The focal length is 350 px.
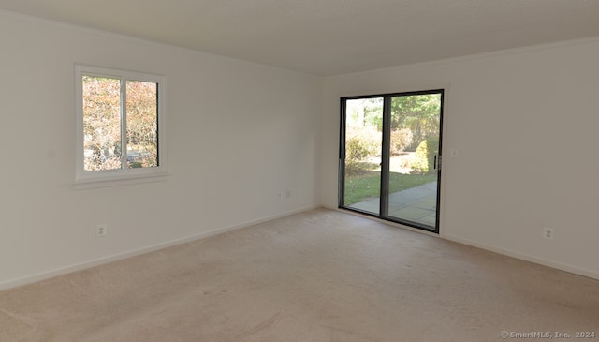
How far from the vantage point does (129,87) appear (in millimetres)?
3684

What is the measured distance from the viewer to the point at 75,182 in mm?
3322

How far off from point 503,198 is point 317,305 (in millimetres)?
2629

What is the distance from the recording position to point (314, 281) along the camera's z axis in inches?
128

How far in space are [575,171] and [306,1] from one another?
124 inches

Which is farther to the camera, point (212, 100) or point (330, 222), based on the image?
point (330, 222)

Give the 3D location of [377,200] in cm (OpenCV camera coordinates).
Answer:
(121, 46, 540)

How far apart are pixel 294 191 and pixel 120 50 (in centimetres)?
314

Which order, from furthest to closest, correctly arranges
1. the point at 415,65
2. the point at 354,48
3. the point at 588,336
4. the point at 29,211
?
the point at 415,65 → the point at 354,48 → the point at 29,211 → the point at 588,336

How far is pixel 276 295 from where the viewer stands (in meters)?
2.96

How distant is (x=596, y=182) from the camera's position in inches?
134

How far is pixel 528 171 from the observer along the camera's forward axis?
382 centimetres

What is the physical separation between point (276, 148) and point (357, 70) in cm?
169

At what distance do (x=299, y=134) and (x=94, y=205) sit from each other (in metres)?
3.12

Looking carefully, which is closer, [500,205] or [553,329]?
[553,329]

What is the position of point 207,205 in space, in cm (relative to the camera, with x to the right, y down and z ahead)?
(-118, 44, 445)

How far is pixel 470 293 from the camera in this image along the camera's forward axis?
9.96 feet

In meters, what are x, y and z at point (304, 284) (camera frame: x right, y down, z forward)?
(0.05, 1.03, 3.18)

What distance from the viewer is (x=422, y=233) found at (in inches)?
186

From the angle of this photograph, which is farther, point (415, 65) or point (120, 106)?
point (415, 65)

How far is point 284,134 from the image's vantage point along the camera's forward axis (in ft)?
17.6

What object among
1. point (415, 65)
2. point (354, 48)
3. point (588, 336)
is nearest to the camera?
point (588, 336)

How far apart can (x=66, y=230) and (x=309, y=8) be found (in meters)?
2.99
